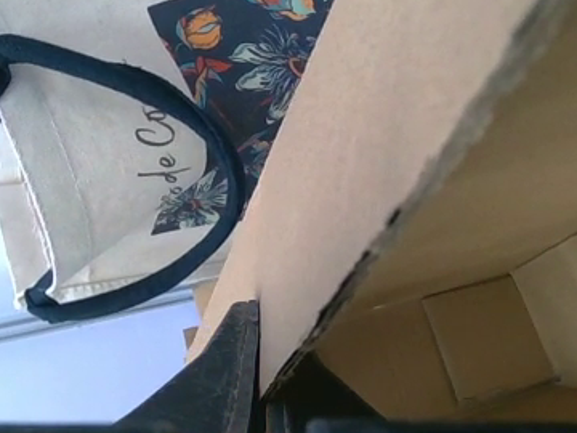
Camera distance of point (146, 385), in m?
The depth is 0.959 metres.
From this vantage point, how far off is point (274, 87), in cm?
I'd estimate 38.5 centimetres.
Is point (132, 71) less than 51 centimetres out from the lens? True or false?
true
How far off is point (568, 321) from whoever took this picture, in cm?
Approximately 28.5 centimetres.
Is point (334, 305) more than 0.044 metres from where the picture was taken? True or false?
true
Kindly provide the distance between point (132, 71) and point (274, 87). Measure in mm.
Around 95 millimetres, point to point.
